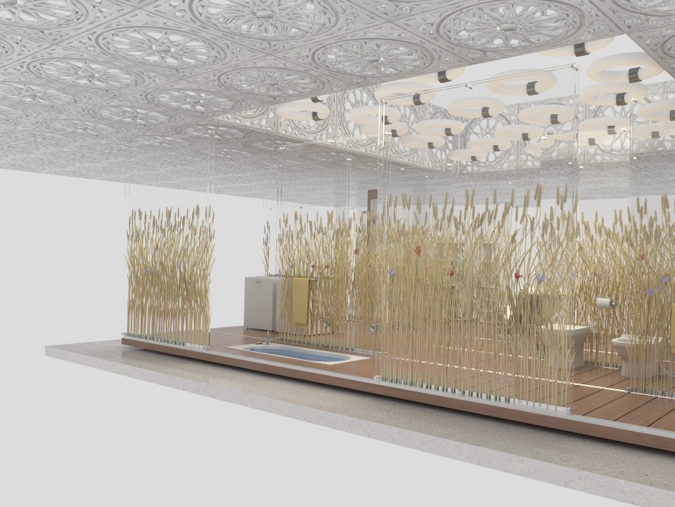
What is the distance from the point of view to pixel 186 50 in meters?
5.20

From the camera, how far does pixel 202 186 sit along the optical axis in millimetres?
7571

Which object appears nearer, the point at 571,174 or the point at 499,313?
the point at 571,174

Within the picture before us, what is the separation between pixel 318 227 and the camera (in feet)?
26.4

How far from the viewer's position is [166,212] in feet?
26.4

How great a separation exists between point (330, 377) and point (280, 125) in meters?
3.98

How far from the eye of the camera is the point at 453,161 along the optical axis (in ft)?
17.7

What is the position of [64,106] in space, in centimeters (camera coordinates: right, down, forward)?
(-314, -169, 727)

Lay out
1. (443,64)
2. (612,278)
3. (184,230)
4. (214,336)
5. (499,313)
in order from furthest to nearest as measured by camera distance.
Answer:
(214,336) > (184,230) > (612,278) > (443,64) > (499,313)

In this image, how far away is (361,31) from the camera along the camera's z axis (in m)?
4.70

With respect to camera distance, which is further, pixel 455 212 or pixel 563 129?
pixel 455 212

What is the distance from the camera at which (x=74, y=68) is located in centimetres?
581

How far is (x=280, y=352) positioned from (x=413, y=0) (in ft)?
15.6

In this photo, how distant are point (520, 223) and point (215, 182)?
10.5 meters

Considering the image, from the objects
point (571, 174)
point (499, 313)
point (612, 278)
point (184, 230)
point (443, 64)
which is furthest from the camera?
point (184, 230)

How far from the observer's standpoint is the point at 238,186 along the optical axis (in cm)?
1518

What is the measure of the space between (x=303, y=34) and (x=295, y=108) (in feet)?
10.9

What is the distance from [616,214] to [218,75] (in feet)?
14.5

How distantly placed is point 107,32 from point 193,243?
3253 millimetres

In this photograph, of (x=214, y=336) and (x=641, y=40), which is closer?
(x=641, y=40)

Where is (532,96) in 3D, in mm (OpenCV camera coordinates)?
(1510, -1213, 4946)

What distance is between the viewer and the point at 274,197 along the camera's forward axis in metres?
10.4

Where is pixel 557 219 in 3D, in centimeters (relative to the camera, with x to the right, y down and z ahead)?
(165, -26, 480)
